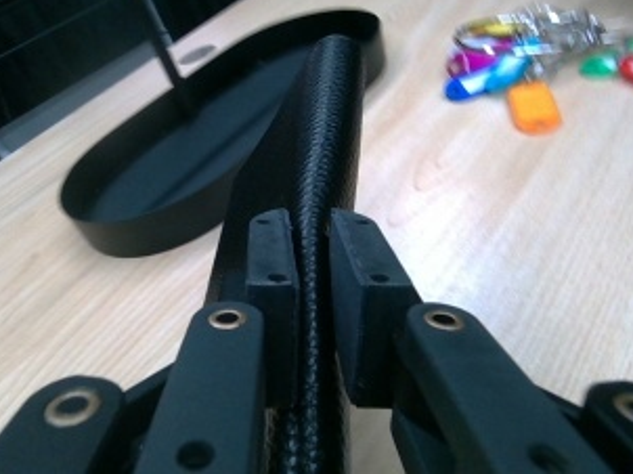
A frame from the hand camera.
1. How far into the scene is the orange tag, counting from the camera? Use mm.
260
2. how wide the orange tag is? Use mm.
22
